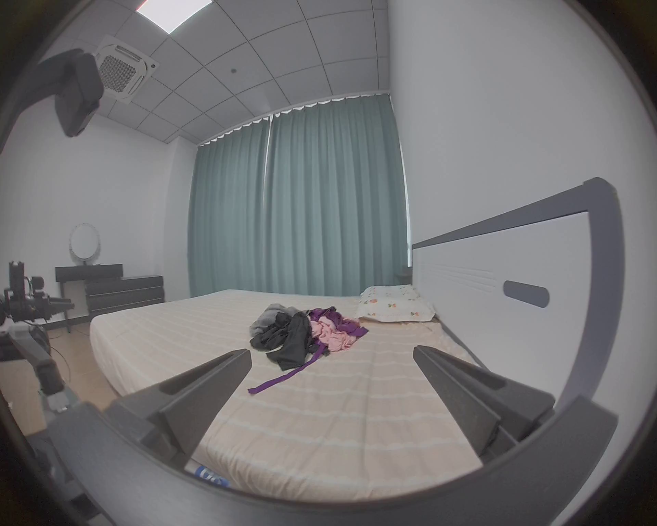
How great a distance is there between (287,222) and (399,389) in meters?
1.98

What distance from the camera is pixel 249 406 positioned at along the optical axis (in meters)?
0.33

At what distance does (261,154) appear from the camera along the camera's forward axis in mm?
2123

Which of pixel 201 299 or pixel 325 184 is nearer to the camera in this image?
pixel 201 299

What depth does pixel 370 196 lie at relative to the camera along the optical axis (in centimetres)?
182.7

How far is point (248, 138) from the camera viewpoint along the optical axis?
2183mm

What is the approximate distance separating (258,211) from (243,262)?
69.5cm

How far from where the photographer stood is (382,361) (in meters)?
0.53

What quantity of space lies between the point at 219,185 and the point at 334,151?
70.97 inches

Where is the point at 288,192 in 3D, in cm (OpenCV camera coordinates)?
(-48.0, -86.0, 204.0)

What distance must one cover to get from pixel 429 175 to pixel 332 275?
1.35 m

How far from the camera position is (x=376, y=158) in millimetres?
1782

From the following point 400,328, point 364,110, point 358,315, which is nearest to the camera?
point 400,328

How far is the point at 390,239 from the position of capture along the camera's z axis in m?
1.81

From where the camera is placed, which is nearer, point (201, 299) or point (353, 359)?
point (353, 359)

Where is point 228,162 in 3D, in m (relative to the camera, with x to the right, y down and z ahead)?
(-1.544, -1.556, 2.281)

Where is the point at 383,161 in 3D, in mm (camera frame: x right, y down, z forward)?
(615, -1125, 1760)

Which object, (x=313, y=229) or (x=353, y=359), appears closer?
(x=353, y=359)

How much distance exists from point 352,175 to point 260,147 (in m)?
1.40

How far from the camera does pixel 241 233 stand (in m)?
2.23

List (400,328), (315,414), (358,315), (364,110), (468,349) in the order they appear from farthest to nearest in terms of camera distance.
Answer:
(364,110)
(358,315)
(400,328)
(468,349)
(315,414)

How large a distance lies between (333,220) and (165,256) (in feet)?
8.60

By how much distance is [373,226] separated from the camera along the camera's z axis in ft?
6.05
